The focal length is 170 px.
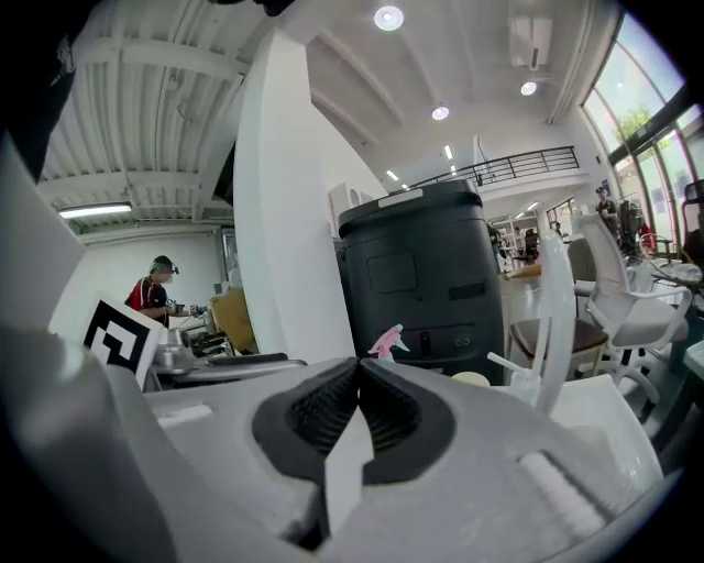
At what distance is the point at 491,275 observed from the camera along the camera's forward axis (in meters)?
0.432

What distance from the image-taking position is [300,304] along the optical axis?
42.8 cm

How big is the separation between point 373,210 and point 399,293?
26.9cm

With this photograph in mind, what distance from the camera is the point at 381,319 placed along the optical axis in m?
0.563

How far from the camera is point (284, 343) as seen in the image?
0.384 meters

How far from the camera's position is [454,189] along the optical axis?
38.5 cm

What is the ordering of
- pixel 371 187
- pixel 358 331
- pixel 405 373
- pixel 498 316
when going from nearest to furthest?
pixel 405 373
pixel 498 316
pixel 358 331
pixel 371 187

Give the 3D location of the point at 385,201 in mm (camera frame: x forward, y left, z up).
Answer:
(450, -90, 222)

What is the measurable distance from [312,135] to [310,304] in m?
0.640

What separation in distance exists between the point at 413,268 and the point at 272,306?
41.3 cm

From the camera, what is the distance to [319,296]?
483mm

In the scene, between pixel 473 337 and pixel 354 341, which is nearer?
pixel 473 337

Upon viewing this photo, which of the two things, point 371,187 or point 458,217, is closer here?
point 458,217

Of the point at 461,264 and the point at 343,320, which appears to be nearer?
the point at 461,264

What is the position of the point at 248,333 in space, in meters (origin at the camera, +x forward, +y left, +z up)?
(1.198, 0.872, -0.453)

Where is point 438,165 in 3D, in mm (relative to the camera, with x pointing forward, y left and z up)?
(4701, -2886, 3892)

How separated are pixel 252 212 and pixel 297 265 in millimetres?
191

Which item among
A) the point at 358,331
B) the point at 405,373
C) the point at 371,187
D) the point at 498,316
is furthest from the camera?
the point at 371,187

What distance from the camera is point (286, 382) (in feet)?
0.228

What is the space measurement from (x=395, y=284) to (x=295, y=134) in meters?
0.627

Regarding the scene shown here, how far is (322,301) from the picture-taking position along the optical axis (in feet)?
1.613

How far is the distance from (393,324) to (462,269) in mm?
283

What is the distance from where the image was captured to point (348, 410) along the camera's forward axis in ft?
0.305
